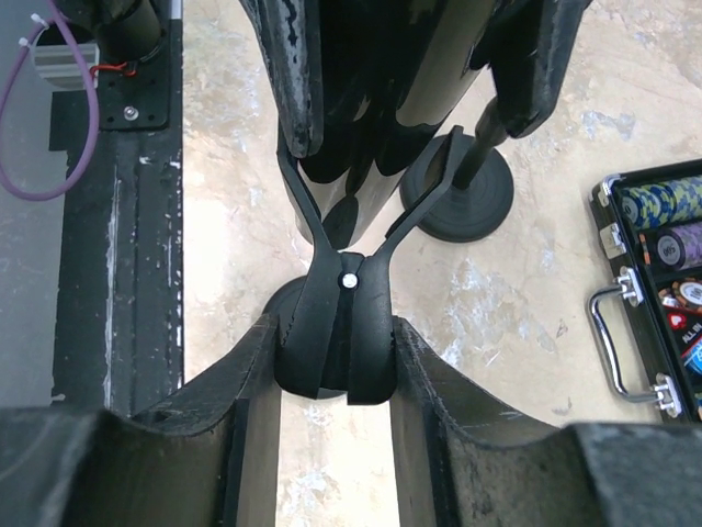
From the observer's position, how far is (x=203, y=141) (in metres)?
0.476

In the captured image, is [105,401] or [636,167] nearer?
[105,401]

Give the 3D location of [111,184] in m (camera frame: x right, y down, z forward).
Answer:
(-0.231, -0.076, 0.453)

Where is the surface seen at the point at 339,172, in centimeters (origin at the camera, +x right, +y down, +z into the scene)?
(-0.3, -2.3, 12.3)

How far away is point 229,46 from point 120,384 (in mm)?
357

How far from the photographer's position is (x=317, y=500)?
399 mm

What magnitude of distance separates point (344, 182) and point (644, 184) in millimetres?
428

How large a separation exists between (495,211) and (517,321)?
4.13 inches

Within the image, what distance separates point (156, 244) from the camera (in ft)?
1.459

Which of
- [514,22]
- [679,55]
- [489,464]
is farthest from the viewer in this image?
[679,55]

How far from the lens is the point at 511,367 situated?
43.3 cm

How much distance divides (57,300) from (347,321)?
404 millimetres

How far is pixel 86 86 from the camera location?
467 millimetres

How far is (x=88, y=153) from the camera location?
40.1 centimetres

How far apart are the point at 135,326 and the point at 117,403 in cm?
6.7

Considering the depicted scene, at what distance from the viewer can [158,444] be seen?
4.7 cm

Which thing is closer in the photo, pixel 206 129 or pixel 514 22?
pixel 514 22

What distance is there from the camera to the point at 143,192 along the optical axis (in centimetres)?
45.6

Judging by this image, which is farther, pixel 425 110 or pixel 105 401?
pixel 105 401

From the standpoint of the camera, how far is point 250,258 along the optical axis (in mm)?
448

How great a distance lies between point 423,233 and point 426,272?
3.9 cm

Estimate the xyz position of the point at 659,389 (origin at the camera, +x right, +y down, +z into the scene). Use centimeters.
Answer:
(25.9, 10.6, 40.0)

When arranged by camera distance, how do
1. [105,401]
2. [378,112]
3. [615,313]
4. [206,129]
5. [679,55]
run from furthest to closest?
[679,55]
[206,129]
[615,313]
[105,401]
[378,112]
